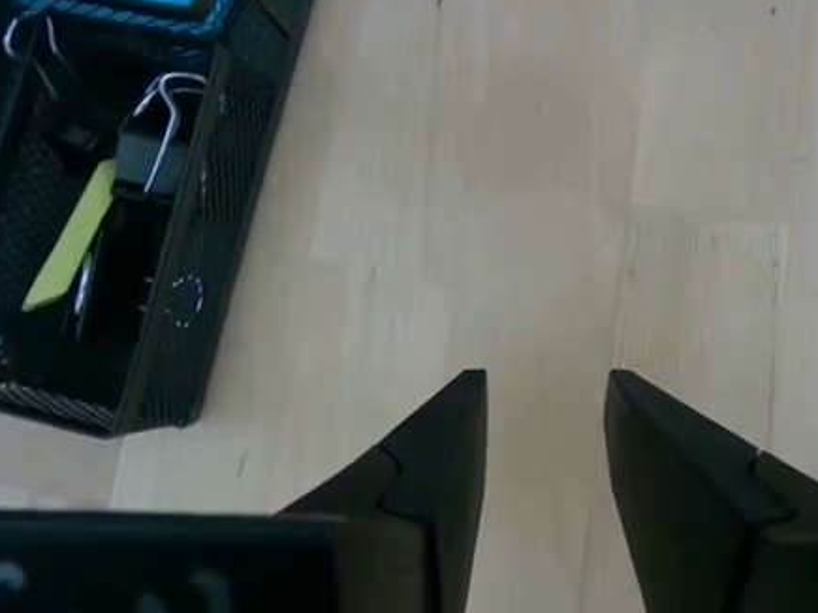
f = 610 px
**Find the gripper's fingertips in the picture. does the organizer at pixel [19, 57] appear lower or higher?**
Higher

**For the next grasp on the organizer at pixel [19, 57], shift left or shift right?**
Left!

